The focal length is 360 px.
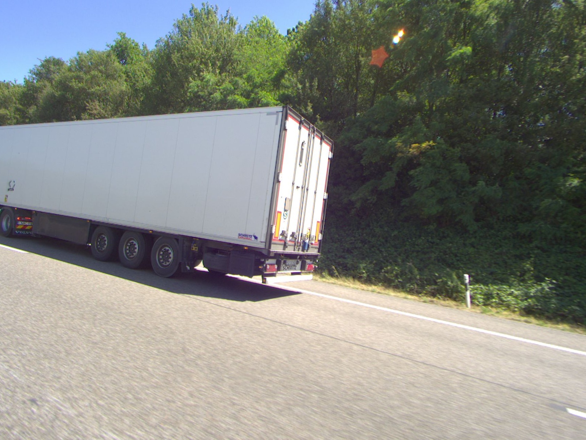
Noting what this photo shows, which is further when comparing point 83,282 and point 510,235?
point 510,235

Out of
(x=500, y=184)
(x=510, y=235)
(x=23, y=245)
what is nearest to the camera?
(x=23, y=245)

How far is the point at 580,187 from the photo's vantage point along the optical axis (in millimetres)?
13908

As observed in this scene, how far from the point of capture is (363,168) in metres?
19.7

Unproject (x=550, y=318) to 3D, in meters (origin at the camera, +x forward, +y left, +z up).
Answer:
(11.35, -7.79, -2.88)

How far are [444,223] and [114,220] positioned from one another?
14.2 m

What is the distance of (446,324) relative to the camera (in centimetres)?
804

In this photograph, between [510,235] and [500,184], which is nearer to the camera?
[510,235]

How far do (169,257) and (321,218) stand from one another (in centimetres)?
394

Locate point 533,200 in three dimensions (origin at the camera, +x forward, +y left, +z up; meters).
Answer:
(15.48, -9.87, 0.77)

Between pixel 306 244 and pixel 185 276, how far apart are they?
10.3ft

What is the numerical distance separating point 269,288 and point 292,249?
278 cm

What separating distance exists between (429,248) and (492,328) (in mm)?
7315

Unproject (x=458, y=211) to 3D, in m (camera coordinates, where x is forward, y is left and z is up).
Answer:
(15.46, -6.85, 0.32)

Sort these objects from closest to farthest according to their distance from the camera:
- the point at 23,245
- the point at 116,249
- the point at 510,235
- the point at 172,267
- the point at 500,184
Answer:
the point at 172,267 < the point at 116,249 < the point at 23,245 < the point at 510,235 < the point at 500,184

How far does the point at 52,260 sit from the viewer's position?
918cm

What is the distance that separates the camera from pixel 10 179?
12819 mm

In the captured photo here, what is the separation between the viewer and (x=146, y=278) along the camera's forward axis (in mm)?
8423

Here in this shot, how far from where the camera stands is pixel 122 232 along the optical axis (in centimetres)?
965

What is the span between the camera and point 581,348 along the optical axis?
295 inches

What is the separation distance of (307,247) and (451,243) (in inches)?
395

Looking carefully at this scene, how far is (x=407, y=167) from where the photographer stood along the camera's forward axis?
58.4 ft

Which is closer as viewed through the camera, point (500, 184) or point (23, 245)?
point (23, 245)
